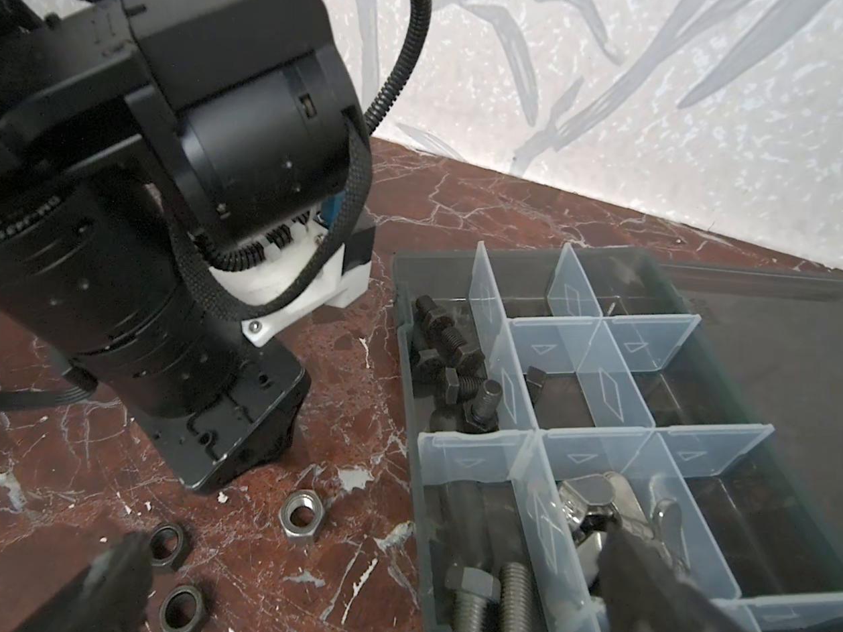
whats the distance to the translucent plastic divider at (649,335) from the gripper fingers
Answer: Around 0.277 m.
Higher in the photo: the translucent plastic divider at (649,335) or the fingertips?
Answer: The translucent plastic divider at (649,335).
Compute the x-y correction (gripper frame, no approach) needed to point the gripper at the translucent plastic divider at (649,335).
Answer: Right by 0.187 m; down by 0.070 m.
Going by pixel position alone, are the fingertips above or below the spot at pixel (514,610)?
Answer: Above.
